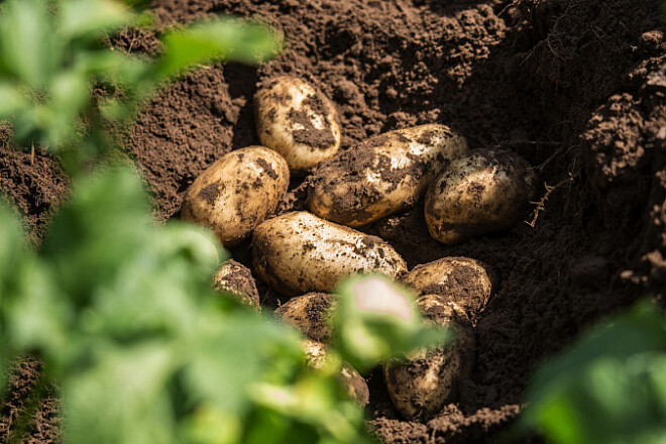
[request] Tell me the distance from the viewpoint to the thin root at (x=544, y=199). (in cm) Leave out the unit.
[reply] 54.1
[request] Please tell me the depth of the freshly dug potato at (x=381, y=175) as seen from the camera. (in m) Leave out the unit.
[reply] 0.588
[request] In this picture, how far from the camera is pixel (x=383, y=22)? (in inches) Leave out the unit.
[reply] 25.6
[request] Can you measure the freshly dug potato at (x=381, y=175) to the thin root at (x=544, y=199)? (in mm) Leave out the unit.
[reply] 101
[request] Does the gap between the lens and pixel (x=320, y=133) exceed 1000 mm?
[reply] nope
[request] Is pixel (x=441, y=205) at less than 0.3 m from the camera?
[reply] nope
